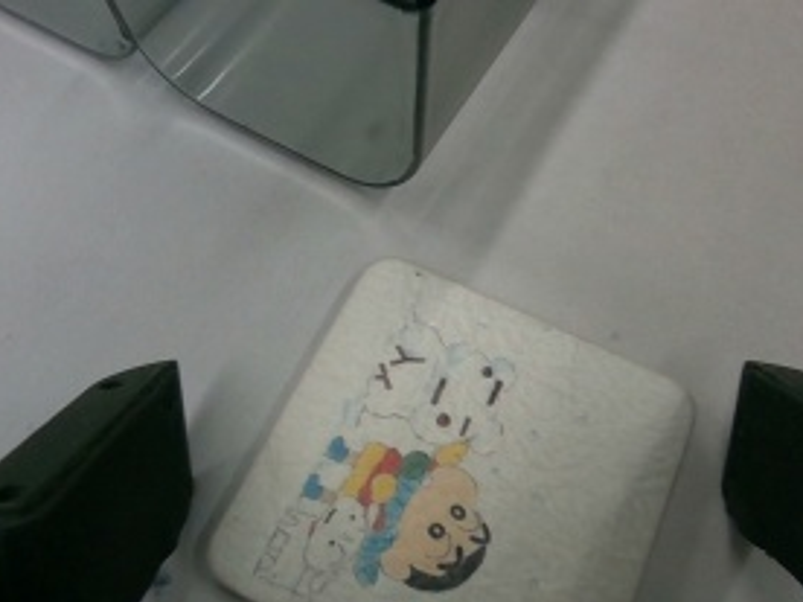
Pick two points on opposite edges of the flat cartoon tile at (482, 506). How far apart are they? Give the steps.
Actual size ≈ 5.9 cm
Endpoints: (283, 414), (636, 578)
Size in the image = √((636 - 283)² + (578 - 414)²) = 389 px
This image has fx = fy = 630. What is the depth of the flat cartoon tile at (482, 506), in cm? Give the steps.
Distance = focal length × actual size / size in the image = 630 × 5.9 / 389 = 9.6 cm
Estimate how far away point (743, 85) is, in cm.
13.1
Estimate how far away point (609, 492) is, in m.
0.096
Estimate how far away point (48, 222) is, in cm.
11.8
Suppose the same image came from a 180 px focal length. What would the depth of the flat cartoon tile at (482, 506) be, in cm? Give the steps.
Distance = focal length × actual size / size in the image = 180 × 5.9 / 389 = 2.7 cm
